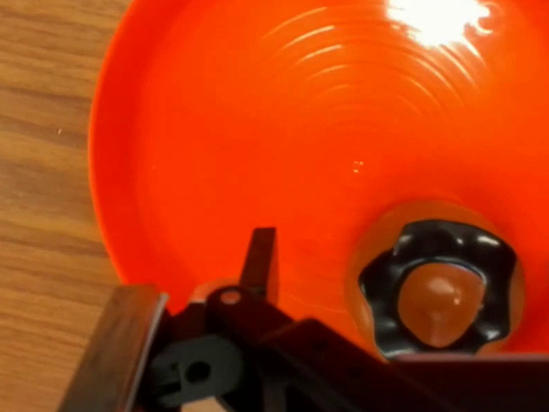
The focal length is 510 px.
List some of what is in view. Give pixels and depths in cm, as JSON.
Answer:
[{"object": "plate", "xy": [215, 126], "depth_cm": 19.0}]

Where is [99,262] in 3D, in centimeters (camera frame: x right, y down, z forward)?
(-6.8, 2.2, 20.9)

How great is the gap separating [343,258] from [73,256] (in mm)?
107

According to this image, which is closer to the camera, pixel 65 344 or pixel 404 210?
pixel 404 210

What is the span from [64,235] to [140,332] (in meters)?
0.120

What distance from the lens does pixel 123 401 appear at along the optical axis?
87mm

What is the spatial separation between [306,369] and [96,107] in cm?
13.3

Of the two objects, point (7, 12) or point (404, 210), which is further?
point (7, 12)

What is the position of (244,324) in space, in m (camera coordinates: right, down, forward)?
(-0.006, 0.024, 0.107)

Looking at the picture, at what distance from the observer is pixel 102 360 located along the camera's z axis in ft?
0.321

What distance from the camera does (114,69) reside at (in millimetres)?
181

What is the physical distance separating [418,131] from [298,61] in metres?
0.050

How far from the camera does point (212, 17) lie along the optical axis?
18.3 centimetres

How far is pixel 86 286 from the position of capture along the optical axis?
0.212 m

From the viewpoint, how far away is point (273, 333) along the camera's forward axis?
0.097 metres

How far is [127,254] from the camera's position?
194 millimetres

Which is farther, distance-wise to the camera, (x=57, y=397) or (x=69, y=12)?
(x=57, y=397)

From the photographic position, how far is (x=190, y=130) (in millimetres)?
192
